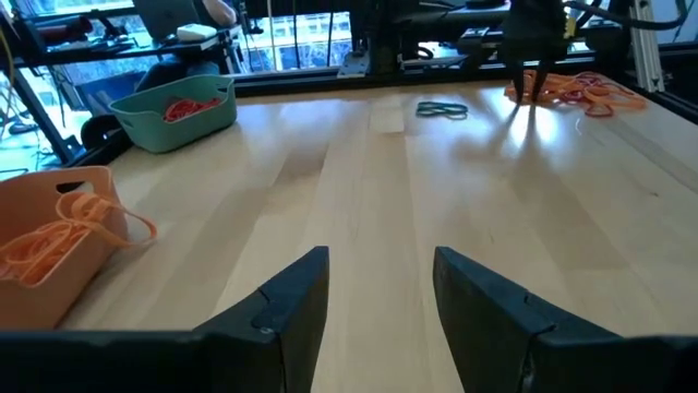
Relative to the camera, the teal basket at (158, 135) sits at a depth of 43.1 centimeters.
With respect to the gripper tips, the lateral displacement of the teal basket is 24.9 centimeters to the left.
